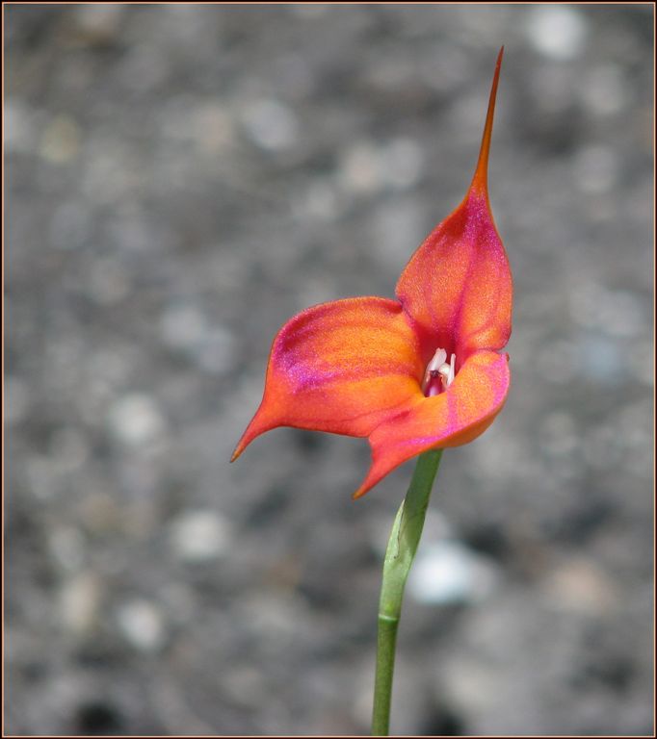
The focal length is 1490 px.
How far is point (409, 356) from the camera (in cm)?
28.3
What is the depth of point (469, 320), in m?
0.280
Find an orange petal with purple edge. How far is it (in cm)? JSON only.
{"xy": [462, 270], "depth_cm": 28.0}
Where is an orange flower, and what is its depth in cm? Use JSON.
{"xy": [405, 345], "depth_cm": 28.3}
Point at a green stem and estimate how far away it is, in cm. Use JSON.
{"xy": [397, 580], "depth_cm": 28.4}
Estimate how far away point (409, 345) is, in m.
0.284
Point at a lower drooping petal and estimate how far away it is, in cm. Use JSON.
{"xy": [339, 369], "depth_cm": 26.8}
